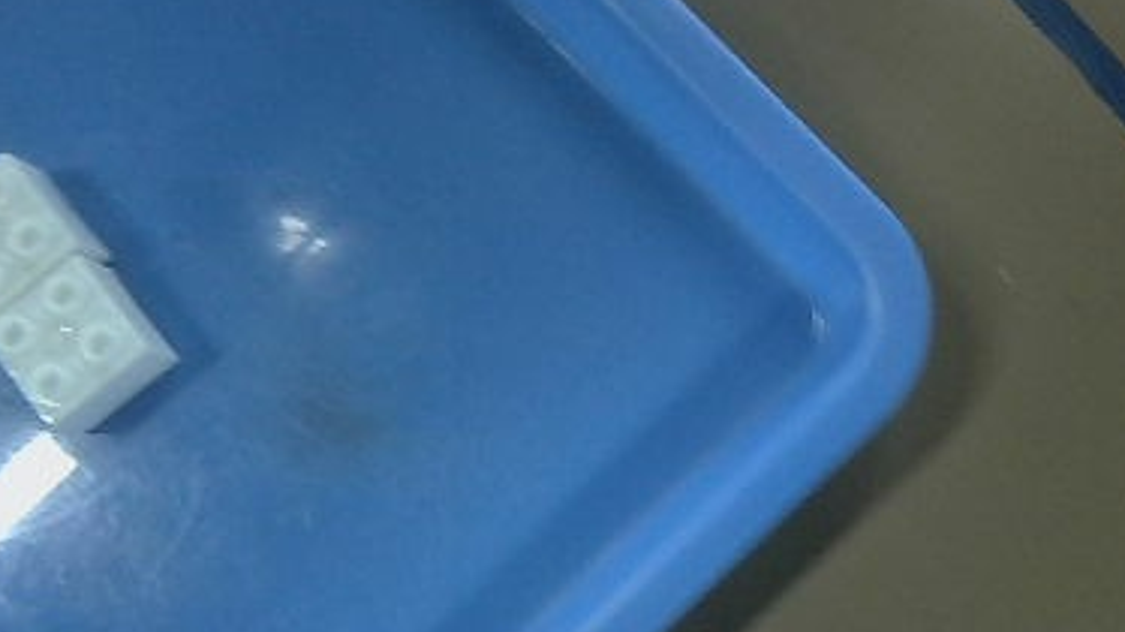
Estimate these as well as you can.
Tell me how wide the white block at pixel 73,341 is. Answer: About 0.035 metres.
